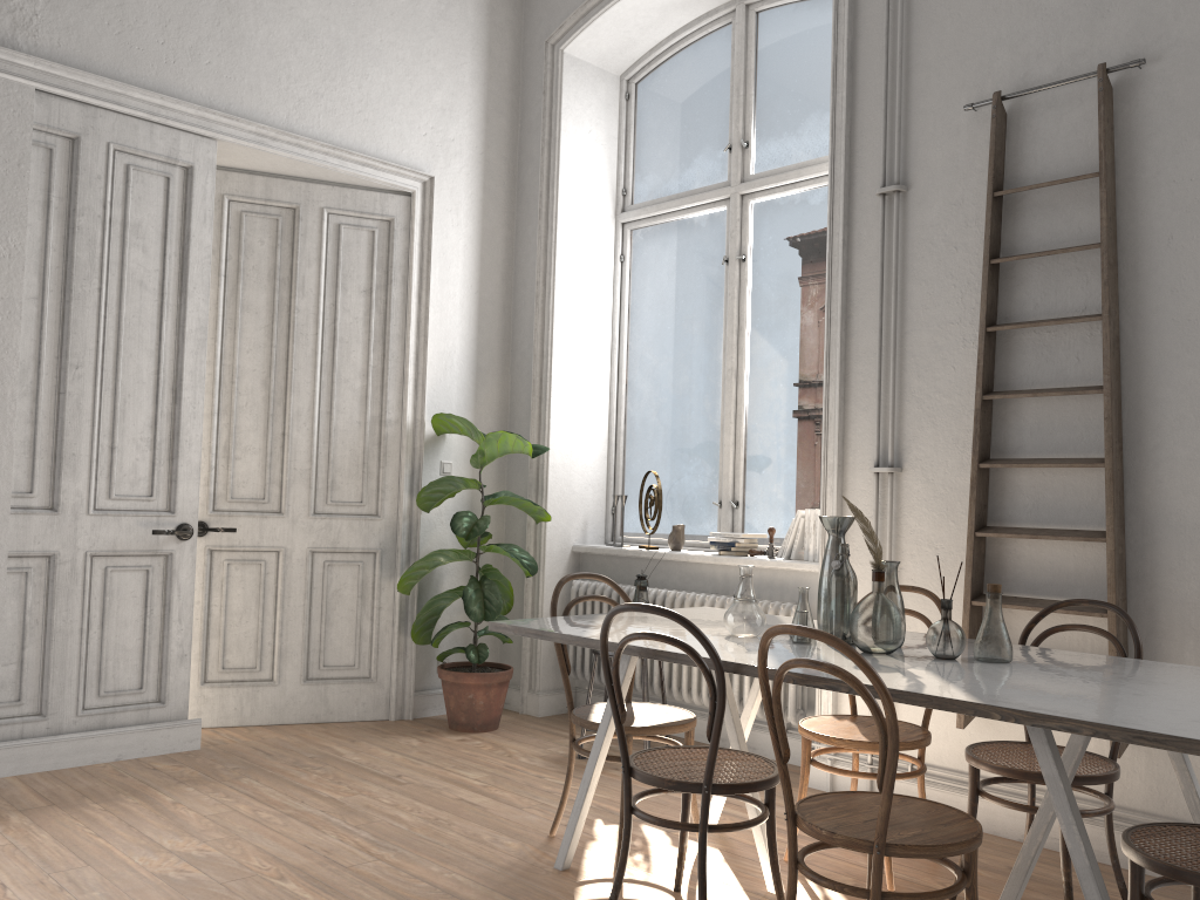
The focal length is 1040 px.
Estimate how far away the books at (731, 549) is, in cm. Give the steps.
Edges: (715, 547), (751, 549)
Actual size ≈ 18.3 cm
Size in pixels = √((751 − 715)² + (549 − 547)²) = 36 px
Distance from the camera = focal length × actual size / size in pixels = 1040 × 18.3 / 36 = 528.7 cm
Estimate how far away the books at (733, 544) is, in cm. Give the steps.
Edges: (709, 545), (758, 544)
Actual size ≈ 24.7 cm
Size in pixels = √((758 − 709)² + (545 − 544)²) = 49 px
Distance from the camera = focal length × actual size / size in pixels = 1040 × 24.7 / 49 = 524.2 cm
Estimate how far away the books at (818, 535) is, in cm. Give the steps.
Edges: (818, 509), (818, 562)
Actual size ≈ 25.0 cm
Size in pixels = 562 − 509 = 53 px
Distance from the camera = focal length × actual size / size in pixels = 1040 × 25.0 / 53 = 490.6 cm
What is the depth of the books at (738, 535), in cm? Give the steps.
Edges: (708, 536), (767, 535)
Actual size ≈ 29.8 cm
Size in pixels = √((767 − 708)² + (536 − 535)²) = 59 px
Distance from the camera = focal length × actual size / size in pixels = 1040 × 29.8 / 59 = 525.3 cm
